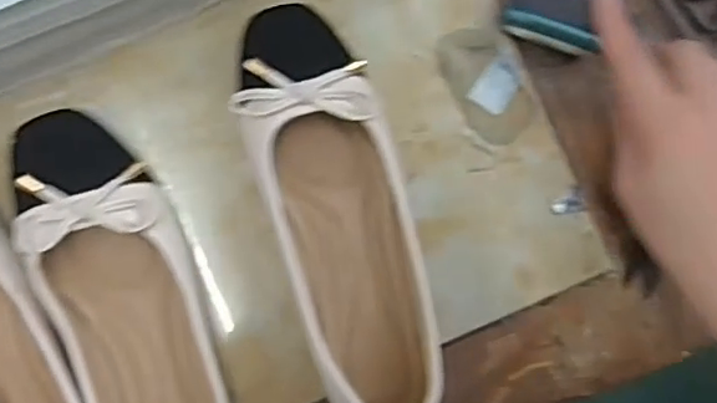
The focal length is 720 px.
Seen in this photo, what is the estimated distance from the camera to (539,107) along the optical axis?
0.46m

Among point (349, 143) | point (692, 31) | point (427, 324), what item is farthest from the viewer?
point (692, 31)

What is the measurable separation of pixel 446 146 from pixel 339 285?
10.8cm

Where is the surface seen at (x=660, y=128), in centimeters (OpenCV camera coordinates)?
(15.8, -3.8, 39.8)

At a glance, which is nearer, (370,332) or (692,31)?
(370,332)

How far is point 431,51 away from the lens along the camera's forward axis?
0.45m

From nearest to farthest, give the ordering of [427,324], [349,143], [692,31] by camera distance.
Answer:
[427,324] → [349,143] → [692,31]

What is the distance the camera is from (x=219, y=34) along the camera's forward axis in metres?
0.42

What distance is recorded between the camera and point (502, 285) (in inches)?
17.32

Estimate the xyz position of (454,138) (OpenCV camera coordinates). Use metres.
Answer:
(0.058, -0.038, 0.448)

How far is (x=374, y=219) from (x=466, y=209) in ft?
0.20

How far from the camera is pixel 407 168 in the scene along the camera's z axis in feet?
1.45

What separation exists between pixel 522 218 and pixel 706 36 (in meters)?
0.17

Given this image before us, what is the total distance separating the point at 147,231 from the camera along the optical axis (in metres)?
0.37

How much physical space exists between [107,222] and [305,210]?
114 millimetres

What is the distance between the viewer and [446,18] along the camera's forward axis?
1.474 ft

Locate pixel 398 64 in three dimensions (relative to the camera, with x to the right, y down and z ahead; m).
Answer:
(0.024, -0.083, 0.443)

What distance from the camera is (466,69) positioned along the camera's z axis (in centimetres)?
45.0

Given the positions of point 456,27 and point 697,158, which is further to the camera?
point 456,27

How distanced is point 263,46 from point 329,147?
0.225 feet

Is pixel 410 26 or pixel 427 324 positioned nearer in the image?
pixel 427 324

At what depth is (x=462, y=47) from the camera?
450mm

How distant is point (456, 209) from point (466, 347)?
83mm
